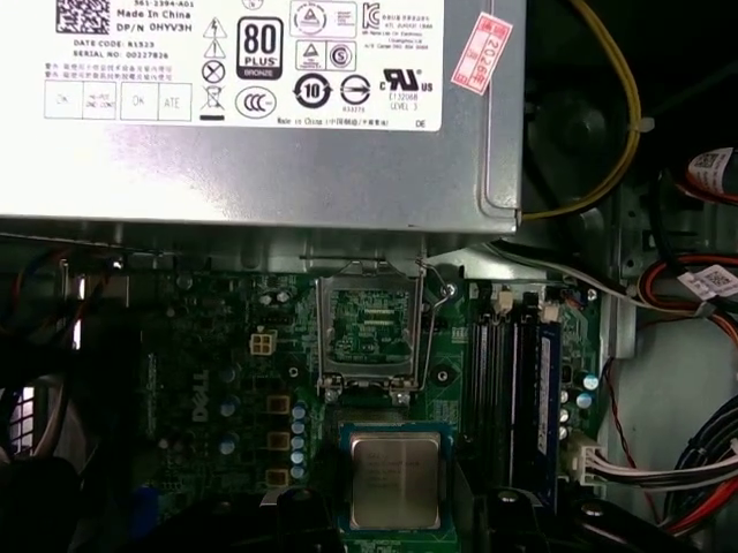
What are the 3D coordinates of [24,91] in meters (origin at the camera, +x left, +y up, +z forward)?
(0.066, 0.037, 0.087)

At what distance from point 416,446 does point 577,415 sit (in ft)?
0.395

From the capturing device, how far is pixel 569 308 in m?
0.231

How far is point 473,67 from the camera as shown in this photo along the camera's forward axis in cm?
8.8

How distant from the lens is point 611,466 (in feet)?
0.661

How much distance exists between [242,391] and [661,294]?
0.206 metres

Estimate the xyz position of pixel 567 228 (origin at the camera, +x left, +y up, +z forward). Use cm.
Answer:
(-10.6, 2.9, 24.0)

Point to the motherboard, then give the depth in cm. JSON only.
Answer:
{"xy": [209, 347], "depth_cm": 22.9}

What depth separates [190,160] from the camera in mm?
88

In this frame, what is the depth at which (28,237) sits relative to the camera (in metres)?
0.141

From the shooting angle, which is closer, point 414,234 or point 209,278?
point 414,234

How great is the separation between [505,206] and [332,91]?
0.040 meters

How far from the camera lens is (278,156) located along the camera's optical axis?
8.8 centimetres

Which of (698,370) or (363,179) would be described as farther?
(698,370)

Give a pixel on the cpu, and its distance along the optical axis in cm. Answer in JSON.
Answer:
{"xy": [394, 479], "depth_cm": 14.7}

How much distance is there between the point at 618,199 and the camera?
23.7 cm

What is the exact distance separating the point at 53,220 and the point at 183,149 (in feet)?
0.099

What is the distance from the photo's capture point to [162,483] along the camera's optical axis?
0.229m
